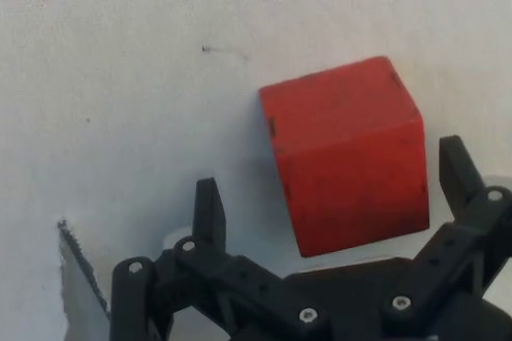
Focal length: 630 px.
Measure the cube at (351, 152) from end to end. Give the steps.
Real size ≈ 6.6 cm
Endpoints: (331, 70), (374, 241)
Apparent size = √((374 - 331)² + (241 - 70)²) = 176 px
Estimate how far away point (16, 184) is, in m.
0.262
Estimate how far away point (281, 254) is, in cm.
30.0
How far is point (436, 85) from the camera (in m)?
0.248
